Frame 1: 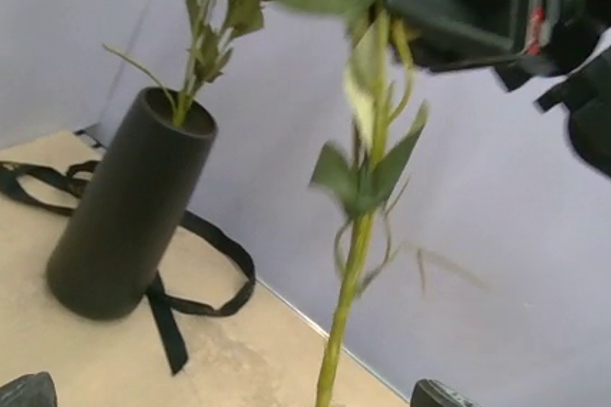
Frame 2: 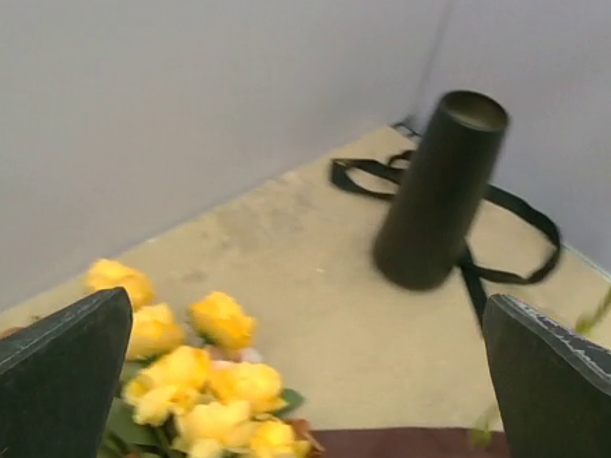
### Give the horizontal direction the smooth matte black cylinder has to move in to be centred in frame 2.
left

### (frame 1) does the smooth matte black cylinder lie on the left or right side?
left

